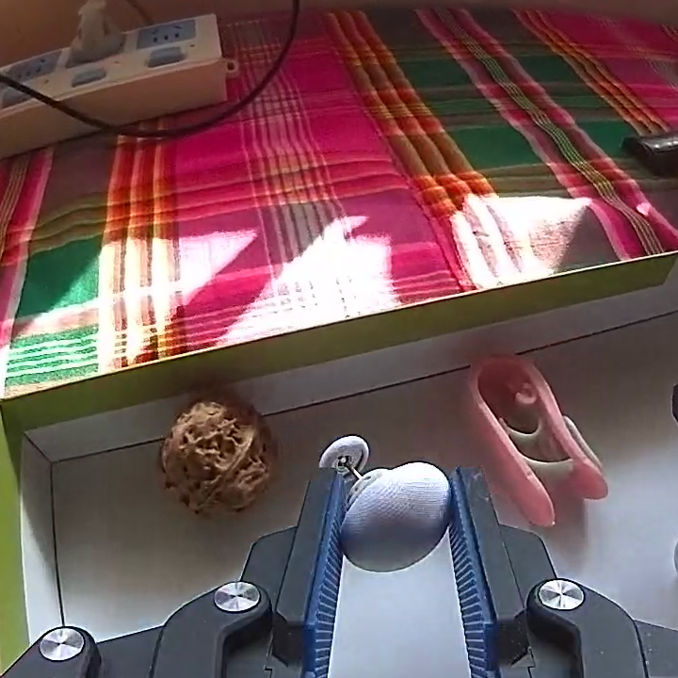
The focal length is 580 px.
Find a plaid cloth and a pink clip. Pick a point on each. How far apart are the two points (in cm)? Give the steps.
Plaid cloth: at (417, 153), depth ≈ 25.4 cm
Pink clip: at (537, 451), depth ≈ 14.9 cm
Difference across the image ≈ 11.6 cm
Depth difference = 25.4 − 14.9 = 10.5 cm
Distance = √(difference across the image² + depth difference²) = √(11.6² + 10.5²) = 15.6 cm
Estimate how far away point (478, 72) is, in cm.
31.3
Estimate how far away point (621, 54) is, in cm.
35.6
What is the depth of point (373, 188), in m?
0.235
